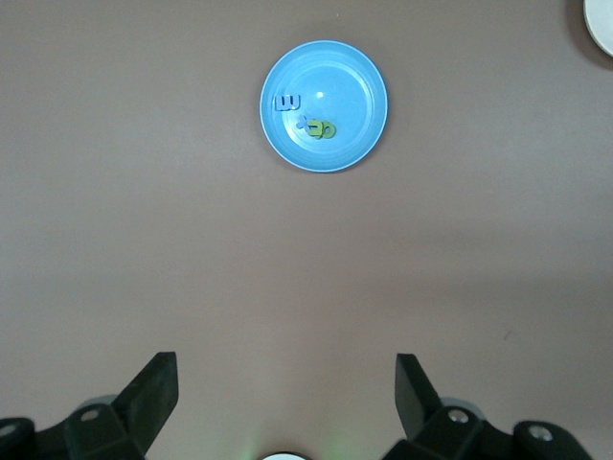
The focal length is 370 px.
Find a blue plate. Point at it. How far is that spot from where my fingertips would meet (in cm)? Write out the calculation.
Where the fingertips would meet: at (286, 374), depth ≈ 16.4 cm
Blue plate: at (324, 95), depth ≈ 59.4 cm
Forward = object depth − fingertip depth = 59.4 − 16.4 = 43.0 cm
Right of the fingertips ≈ 3.4 cm
Down from the fingertips ≈ -28.5 cm
Straight-line distance = √(forward² + right² + down²) = √(43.0² + 3.4² + (-28.5)²) = 51.7 cm
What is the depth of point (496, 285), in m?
0.623
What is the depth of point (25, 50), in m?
0.620
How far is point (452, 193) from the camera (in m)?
0.607
